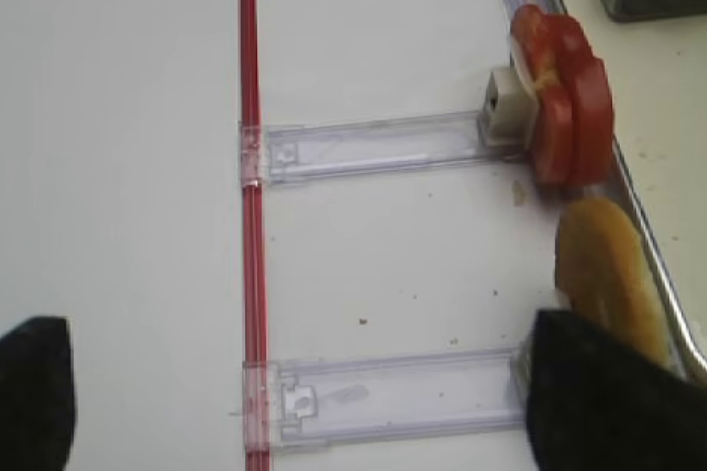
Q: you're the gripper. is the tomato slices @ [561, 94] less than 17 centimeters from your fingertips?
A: no
